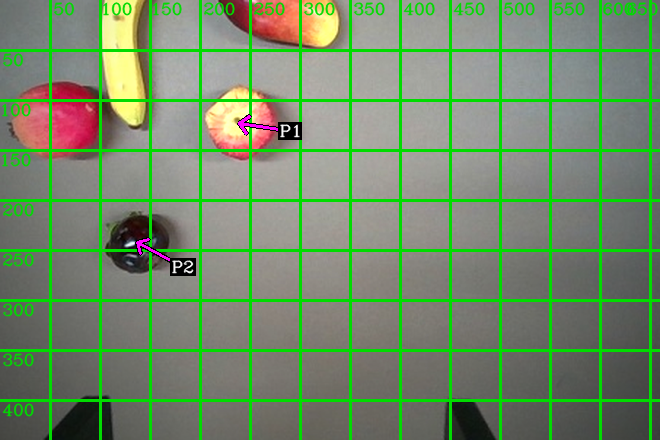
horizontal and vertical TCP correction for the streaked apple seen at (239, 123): Left 60 mm and up 116 mm.
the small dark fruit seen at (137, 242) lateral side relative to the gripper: Left.
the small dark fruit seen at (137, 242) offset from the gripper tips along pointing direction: 407 mm.
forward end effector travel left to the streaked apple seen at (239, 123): 383 mm.
